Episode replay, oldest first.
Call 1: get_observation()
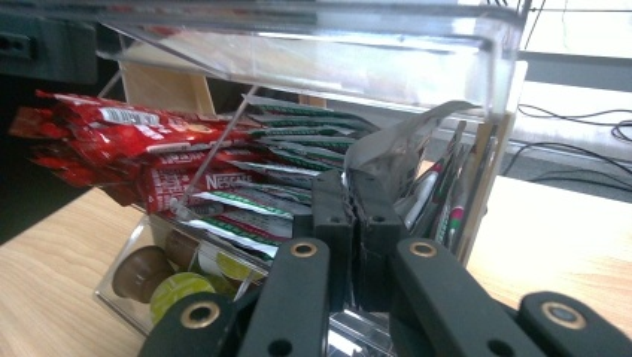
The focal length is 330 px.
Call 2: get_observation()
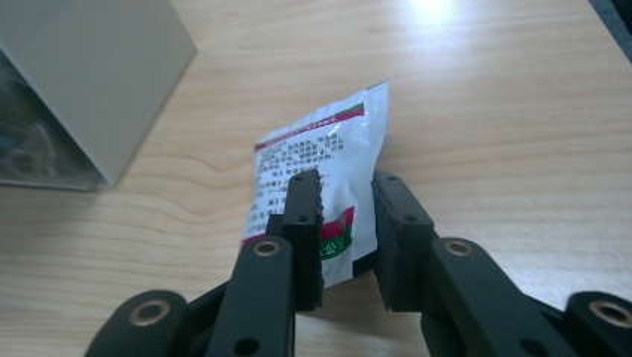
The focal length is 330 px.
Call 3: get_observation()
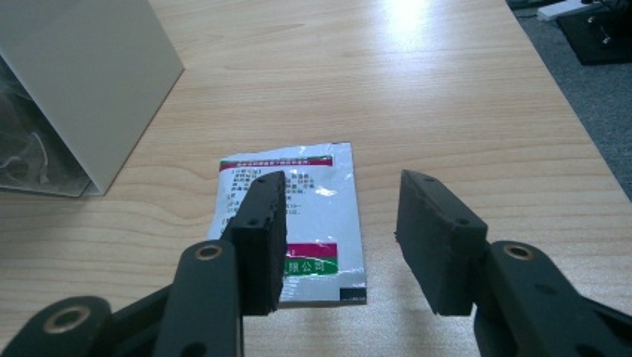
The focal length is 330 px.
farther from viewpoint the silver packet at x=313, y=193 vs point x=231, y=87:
point x=231, y=87
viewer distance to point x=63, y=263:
16.2 cm
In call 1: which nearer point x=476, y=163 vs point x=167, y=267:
point x=476, y=163
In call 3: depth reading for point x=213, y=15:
31.7 cm
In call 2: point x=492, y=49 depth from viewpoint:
17.1 cm
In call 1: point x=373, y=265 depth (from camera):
7.6 cm
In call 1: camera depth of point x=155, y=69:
26.9 cm
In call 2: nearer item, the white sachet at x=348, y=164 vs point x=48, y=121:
the white sachet at x=348, y=164
